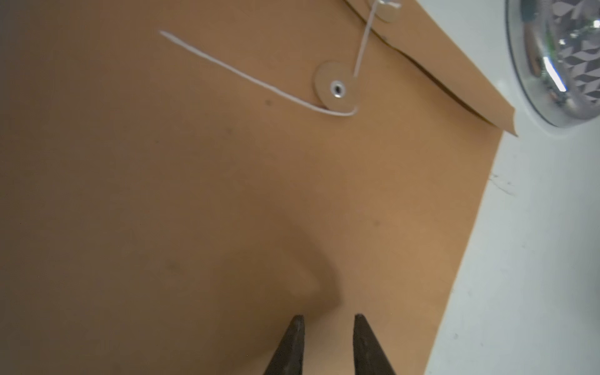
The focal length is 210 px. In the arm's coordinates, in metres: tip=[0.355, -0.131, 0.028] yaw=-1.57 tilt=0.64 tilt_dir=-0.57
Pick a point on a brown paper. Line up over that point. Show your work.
Brown paper: pixel (205, 210)
Where the gripper would land: (305, 306)
Error right in the picture ≈ -0.047 m
Error up in the picture ≈ 0.045 m
Picture right, in the arm's axes = (cos(yaw), sin(yaw)) = (cos(-1.57), sin(-1.57)) = (0.001, -1.000)
Picture up, in the arm's axes = (-sin(yaw), cos(yaw)) = (1.000, 0.001)
Move = error right × picture right + error up × picture up = -0.047 × (0.001, -1.000) + 0.045 × (1.000, 0.001) = (0.045, 0.047) m
New position = tip + move = (0.355, -0.131) + (0.045, 0.047) = (0.400, -0.084) m
Length of the move = √(0.045² + 0.047²) = 0.065 m
Already lined up (within 0.02 m)? 0.065 ≥ 0.02, so no
